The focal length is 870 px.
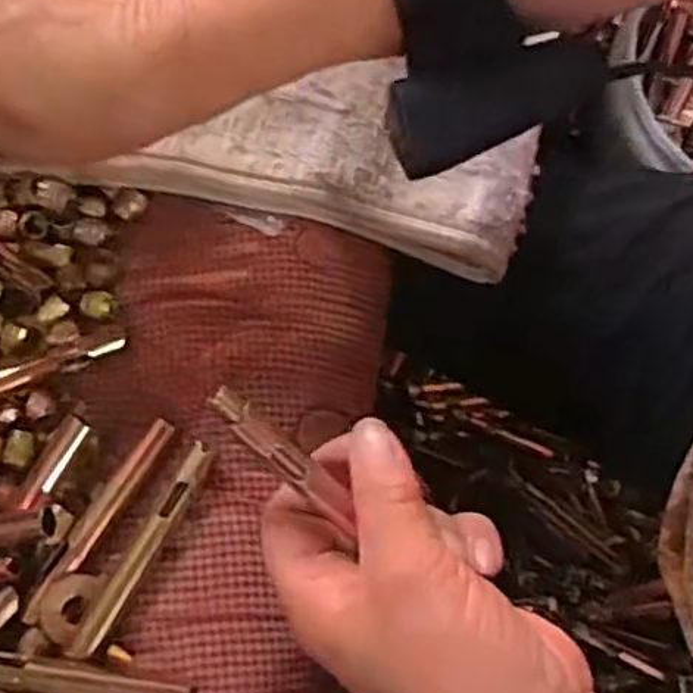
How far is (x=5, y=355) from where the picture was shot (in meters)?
0.345

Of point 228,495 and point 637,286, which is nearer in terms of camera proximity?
point 228,495

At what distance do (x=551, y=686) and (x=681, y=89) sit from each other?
542mm

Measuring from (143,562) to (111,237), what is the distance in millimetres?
137

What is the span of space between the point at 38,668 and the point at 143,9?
221 mm

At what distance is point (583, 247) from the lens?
18.23 inches

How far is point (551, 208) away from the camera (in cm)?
45.9

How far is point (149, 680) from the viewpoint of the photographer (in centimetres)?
30.0

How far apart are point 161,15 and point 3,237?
129 millimetres

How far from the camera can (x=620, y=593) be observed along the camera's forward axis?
24.14 inches

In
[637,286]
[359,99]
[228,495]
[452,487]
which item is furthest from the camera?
[452,487]

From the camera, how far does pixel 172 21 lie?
0.897 feet

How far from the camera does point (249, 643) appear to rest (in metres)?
0.313

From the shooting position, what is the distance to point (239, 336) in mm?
344

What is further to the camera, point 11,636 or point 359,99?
point 359,99

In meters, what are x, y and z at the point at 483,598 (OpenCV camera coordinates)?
(0.039, 0.071, 0.255)

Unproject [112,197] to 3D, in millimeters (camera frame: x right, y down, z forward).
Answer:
(-100, -64, 362)

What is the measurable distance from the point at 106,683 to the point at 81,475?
0.247 feet

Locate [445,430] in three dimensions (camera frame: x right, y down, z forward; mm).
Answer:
(71, 60, 639)

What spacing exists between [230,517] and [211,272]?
0.099 metres

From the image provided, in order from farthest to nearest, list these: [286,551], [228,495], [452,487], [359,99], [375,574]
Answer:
[452,487] > [359,99] > [228,495] > [286,551] > [375,574]

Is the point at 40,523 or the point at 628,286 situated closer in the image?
the point at 40,523

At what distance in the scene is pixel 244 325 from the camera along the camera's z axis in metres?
0.345
